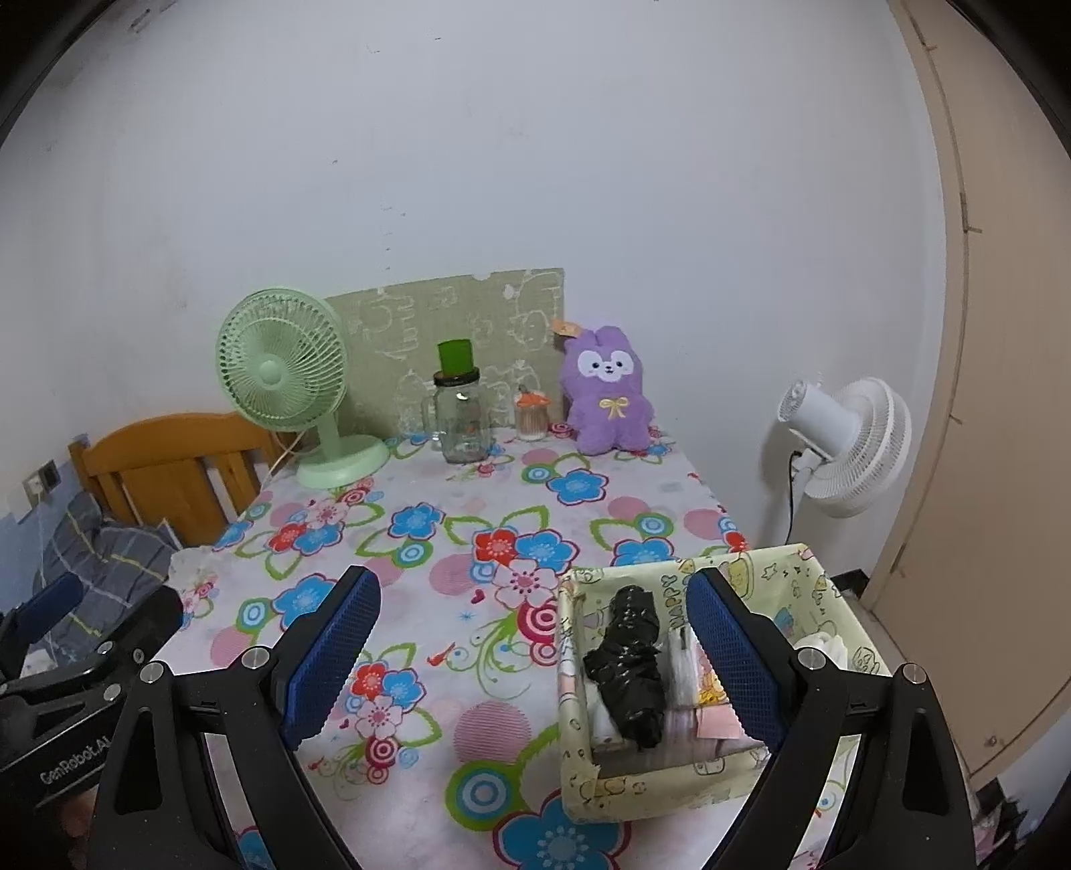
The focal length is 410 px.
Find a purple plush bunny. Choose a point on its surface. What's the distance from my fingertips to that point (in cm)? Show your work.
Where the fingertips would meet: pixel (535, 572), depth ≈ 12.9 cm
Purple plush bunny: pixel (600, 375), depth ≈ 62.6 cm
Ahead = object depth - fingertip depth = 62.6 - 12.9 = 49.7 cm
Right of the fingertips ≈ 10.5 cm
Down from the fingertips ≈ -16.6 cm
Total distance = sqrt(ahead^2 + right^2 + down^2) = sqrt(49.7^2 + 10.5^2 + (-16.6)^2) = 53.4 cm
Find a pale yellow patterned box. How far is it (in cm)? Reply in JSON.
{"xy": [782, 584], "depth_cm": 27.3}
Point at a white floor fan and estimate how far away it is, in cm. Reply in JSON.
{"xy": [857, 433], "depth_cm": 58.3}
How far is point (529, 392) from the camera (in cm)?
67.2
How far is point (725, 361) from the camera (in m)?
0.73
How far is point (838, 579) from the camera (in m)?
1.06
